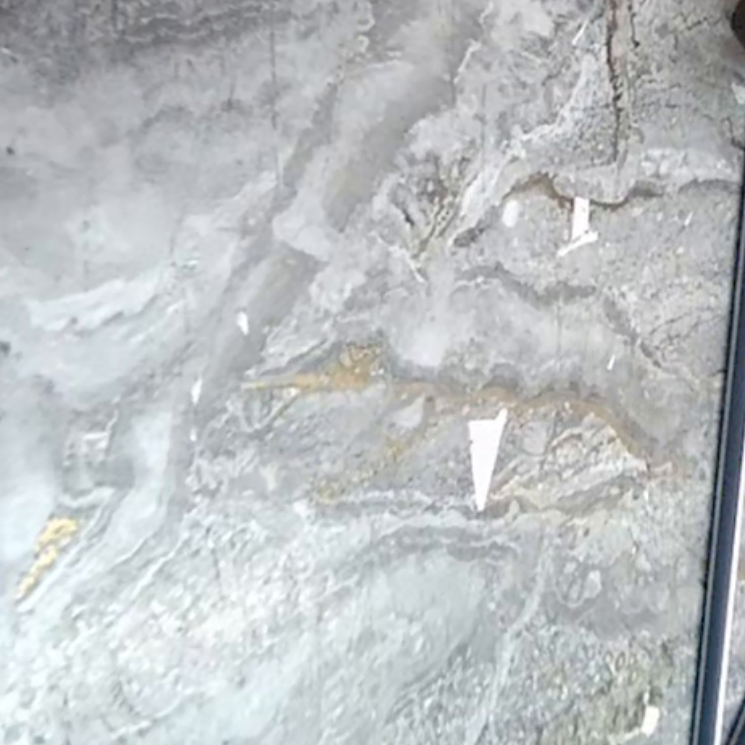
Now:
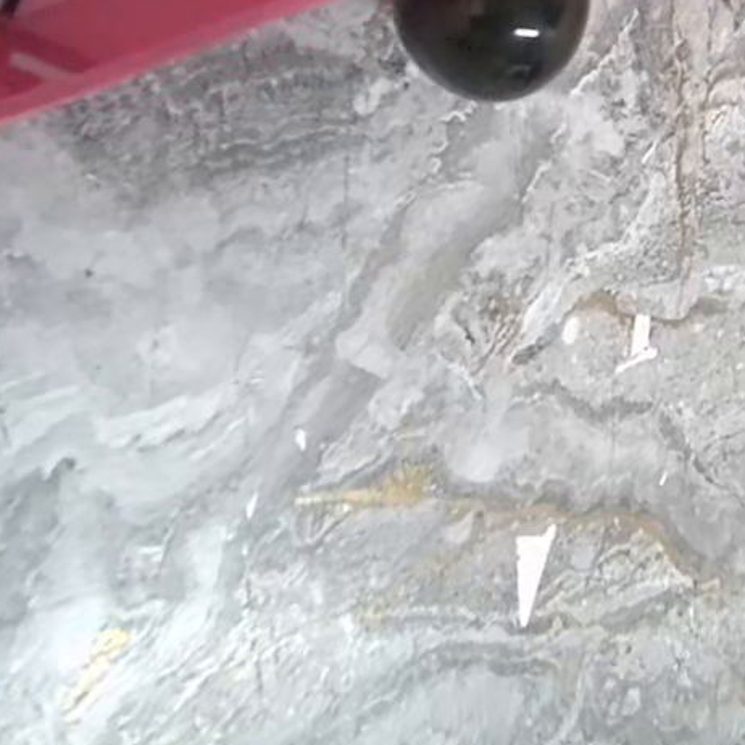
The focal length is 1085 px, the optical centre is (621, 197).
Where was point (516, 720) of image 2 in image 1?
[479, 604]
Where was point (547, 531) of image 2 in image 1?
[498, 415]
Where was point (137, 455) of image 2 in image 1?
[75, 339]
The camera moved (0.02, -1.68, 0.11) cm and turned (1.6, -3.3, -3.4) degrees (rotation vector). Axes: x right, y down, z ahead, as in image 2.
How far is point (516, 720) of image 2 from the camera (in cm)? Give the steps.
Same point in image 1: (479, 604)
Lens distortion: small, but non-square pixels can throw off triangulation
Estimated depth ≈ 22.2 cm
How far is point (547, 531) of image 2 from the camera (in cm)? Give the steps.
Same point in image 1: (498, 415)
Lens distortion: small, but non-square pixels can throw off triangulation
Estimated depth ≈ 22.0 cm
